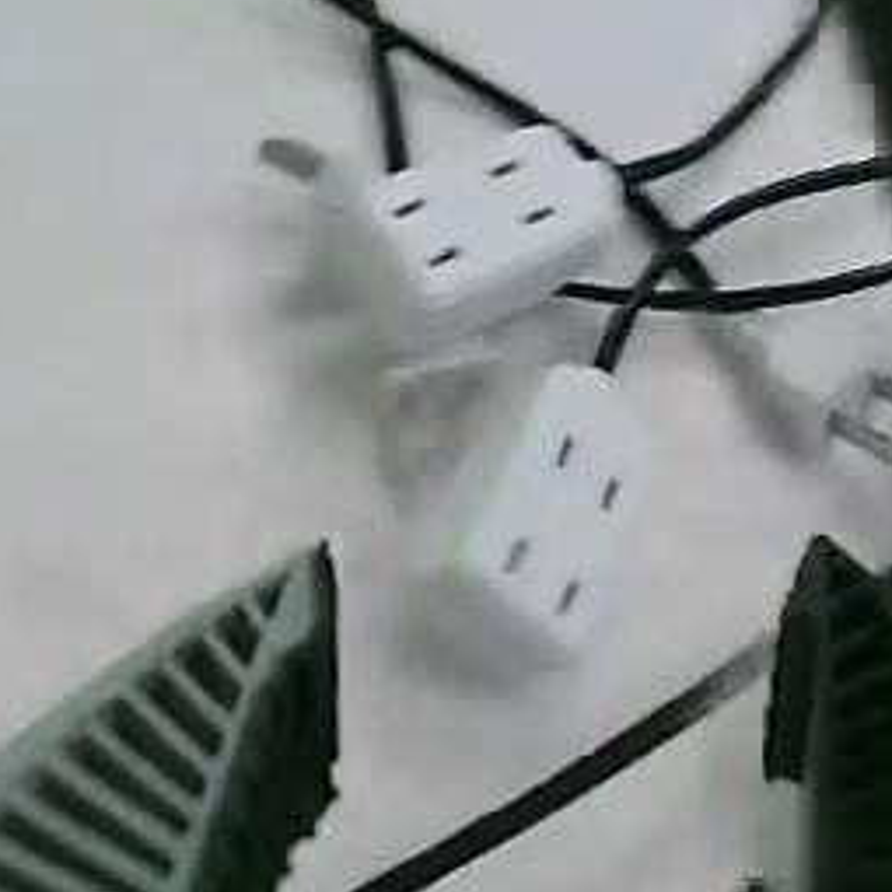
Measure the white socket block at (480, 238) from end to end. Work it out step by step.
True span ≈ 5.4 cm
Edge pixels: (351, 280), (617, 195)
Apparent span = sqrt((617 - 351)^2 + (280 - 195)^2) = 279 px
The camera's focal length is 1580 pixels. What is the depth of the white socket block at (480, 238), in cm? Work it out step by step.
Depth = focal length * true span / apparent span = 1580 * 5.4 / 279 = 30.6 cm
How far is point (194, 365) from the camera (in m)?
0.316
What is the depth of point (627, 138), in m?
0.350
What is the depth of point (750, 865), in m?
0.254
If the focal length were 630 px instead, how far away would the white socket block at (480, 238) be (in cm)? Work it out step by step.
Depth = focal length * true span / apparent span = 630 * 5.4 / 279 = 12.2 cm
